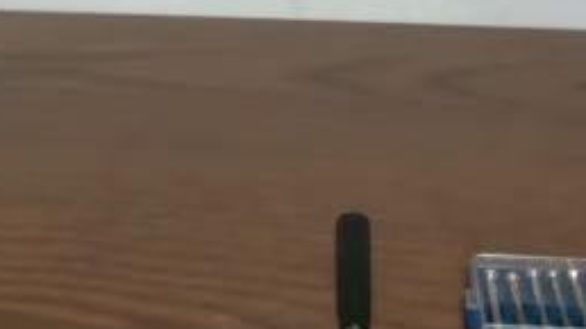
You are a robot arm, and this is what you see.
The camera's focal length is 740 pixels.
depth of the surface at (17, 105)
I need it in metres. ~0.51 m
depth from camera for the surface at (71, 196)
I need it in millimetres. ~419 mm
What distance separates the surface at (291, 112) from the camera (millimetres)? ~490 mm
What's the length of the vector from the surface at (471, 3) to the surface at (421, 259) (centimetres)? ~29 cm
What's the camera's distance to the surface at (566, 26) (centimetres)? ~59 cm
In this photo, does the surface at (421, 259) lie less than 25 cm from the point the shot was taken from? nope
